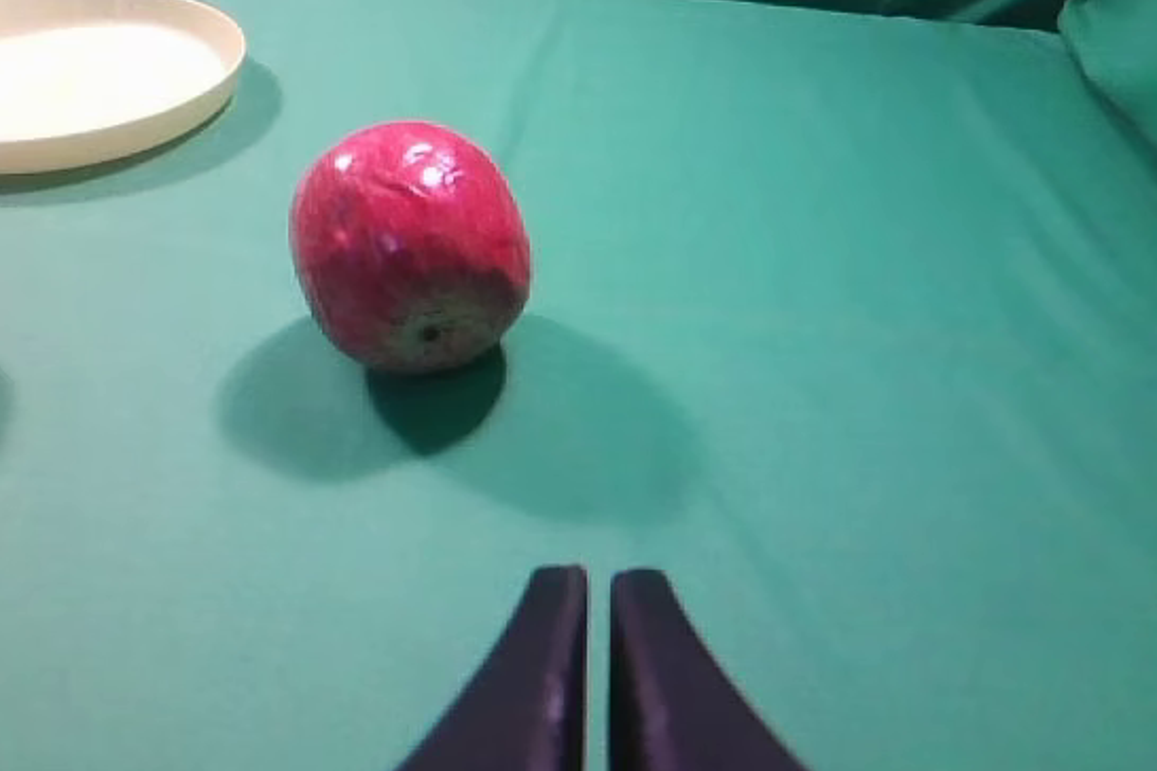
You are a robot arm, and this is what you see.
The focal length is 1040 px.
* **the apple real width (mm):** 71
* **distance between the yellow plate located at (70, 70) and the apple located at (414, 244) (mm):** 335
* **the yellow plate-the apple closer to camera:** apple
